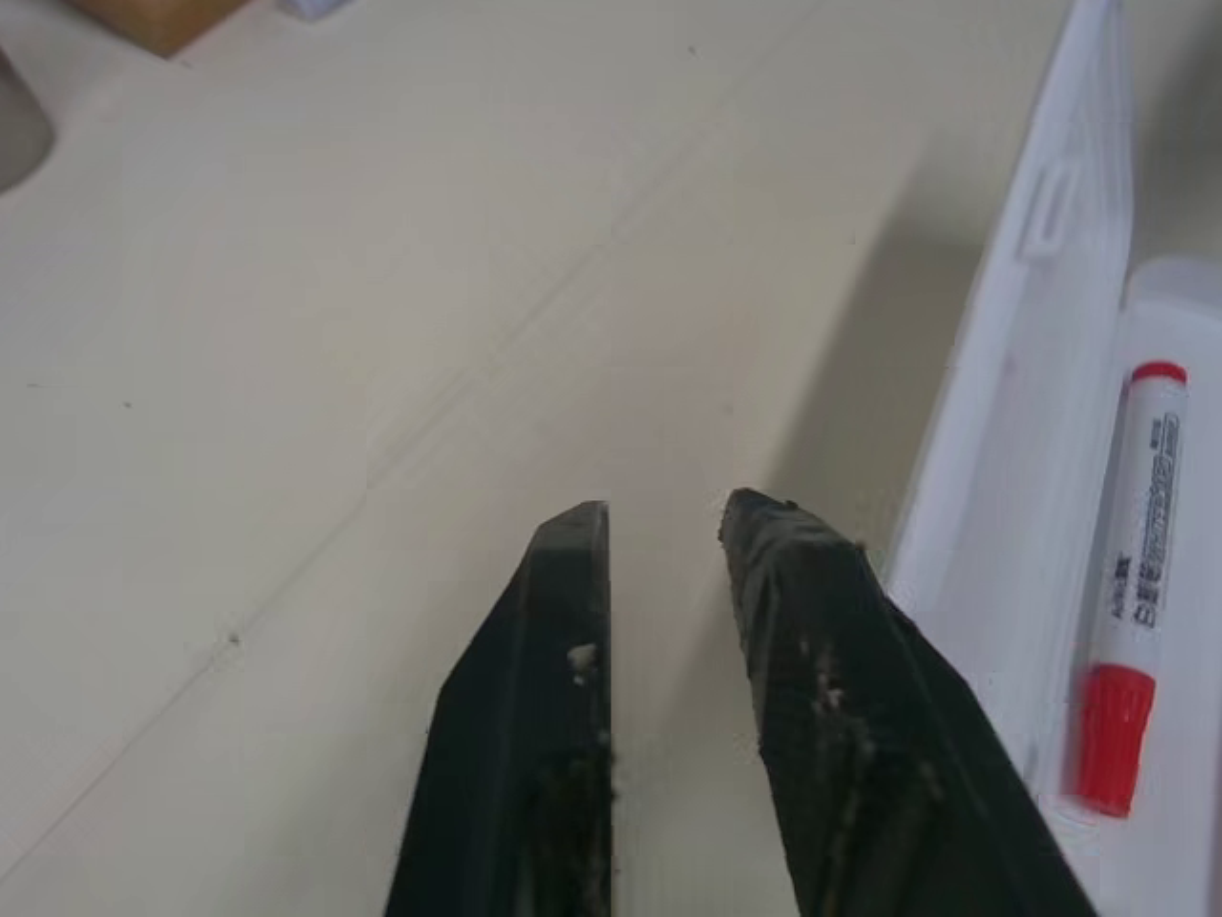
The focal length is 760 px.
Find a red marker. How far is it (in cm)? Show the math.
Position in the image: (1121, 677)
Opposite edges: (1103, 584), (1166, 592)
Size in the image = sqrt((1166 - 1103)^2 + (592 - 584)^2) = 64 px
Real size ≈ 1.4 cm
Depth = focal length * real size / size in the image = 760 * 1.4 / 64 = 16.6 cm
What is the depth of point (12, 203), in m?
0.284
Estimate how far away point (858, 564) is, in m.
0.076
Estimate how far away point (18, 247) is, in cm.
27.3
